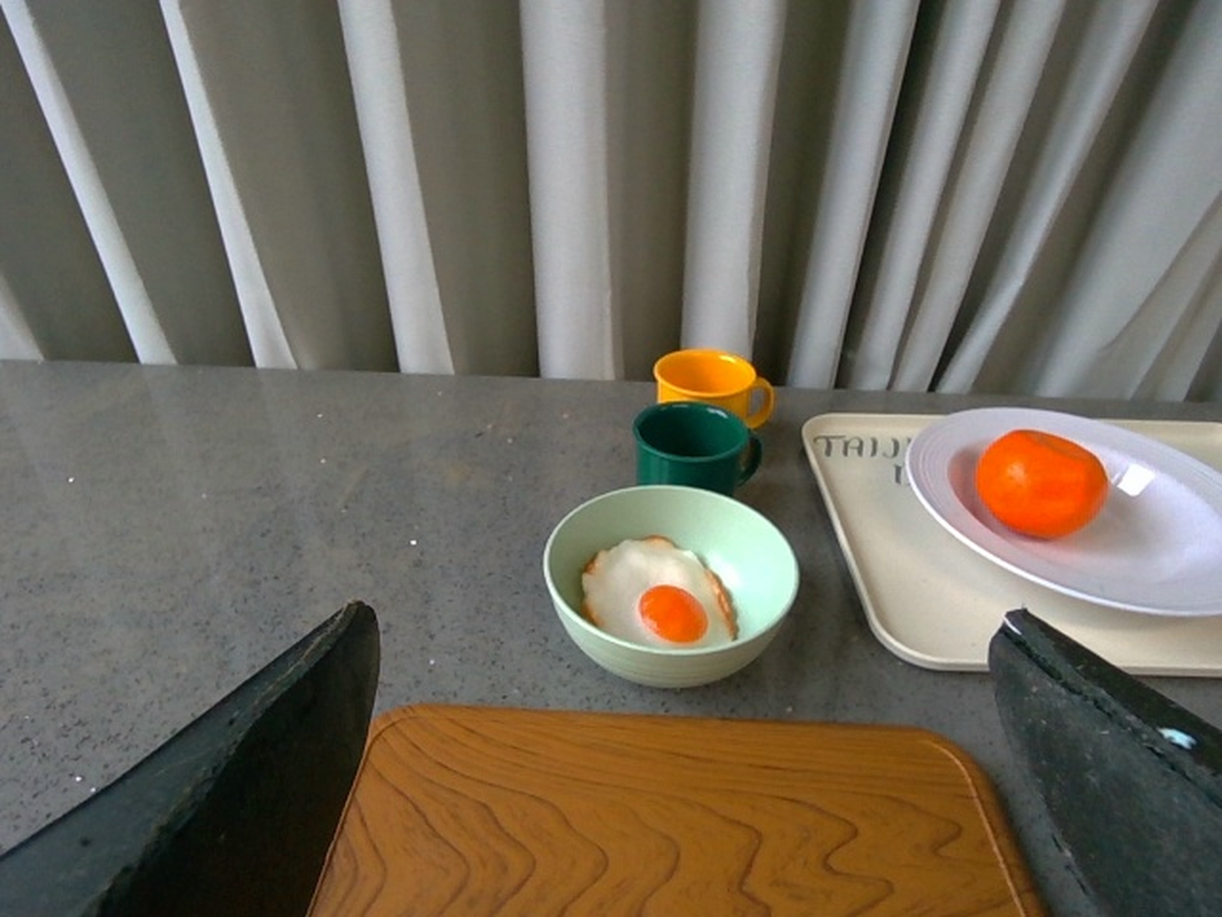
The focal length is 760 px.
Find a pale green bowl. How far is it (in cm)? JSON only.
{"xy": [745, 549], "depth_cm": 43.3}
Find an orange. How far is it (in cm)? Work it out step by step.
Position in the image: (1041, 482)
Endpoints: (1017, 529), (1062, 438)
Span in pixels = sqrt((1062 - 1017)^2 + (529 - 438)^2) = 102 px
True span: about 6.4 cm
Depth = focal length * true span / span in pixels = 760 * 6.4 / 102 = 47.7 cm
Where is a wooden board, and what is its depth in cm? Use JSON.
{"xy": [485, 810], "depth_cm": 32.1}
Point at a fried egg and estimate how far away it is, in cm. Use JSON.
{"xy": [652, 593], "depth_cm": 41.5}
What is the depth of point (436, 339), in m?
0.679
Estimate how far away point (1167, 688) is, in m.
0.398
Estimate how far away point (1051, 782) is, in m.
0.087
